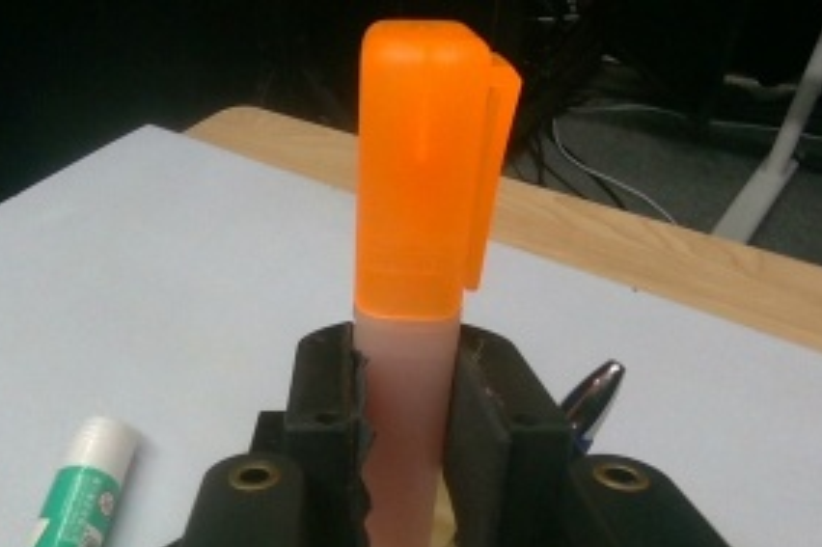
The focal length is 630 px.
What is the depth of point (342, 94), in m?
1.51
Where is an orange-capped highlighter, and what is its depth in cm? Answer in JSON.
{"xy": [421, 218], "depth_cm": 8.0}
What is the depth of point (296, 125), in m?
0.54
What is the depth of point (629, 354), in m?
0.29
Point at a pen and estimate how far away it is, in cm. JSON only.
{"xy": [589, 395], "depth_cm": 11.2}
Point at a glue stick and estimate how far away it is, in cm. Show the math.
Position in the image: (82, 490)
Endpoints: (54, 481), (116, 505)
Size in the image = √((116 - 54)² + (505 - 481)²) = 66 px
True size ≈ 2.5 cm
Distance = focal length × true size / size in the image = 630 × 2.5 / 66 = 23.9 cm
